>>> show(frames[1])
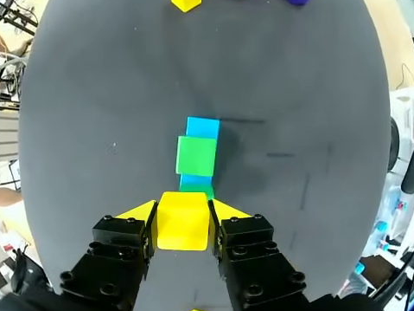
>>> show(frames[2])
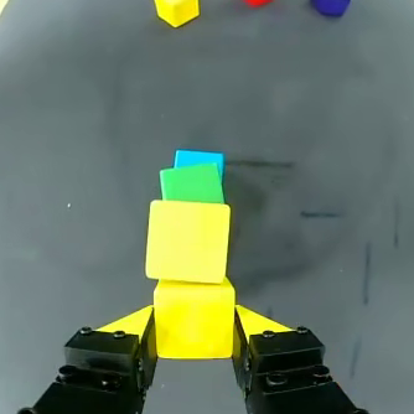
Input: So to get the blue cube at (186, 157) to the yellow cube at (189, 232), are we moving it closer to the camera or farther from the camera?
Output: Closer
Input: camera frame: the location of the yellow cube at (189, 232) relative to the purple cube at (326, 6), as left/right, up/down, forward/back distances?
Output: Left: 136 mm, down: 229 mm, back: 93 mm
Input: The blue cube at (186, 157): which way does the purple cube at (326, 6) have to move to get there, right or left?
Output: Left
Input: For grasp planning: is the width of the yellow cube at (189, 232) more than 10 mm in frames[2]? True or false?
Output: True
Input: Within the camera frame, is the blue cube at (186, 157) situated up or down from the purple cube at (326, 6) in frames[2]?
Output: Down
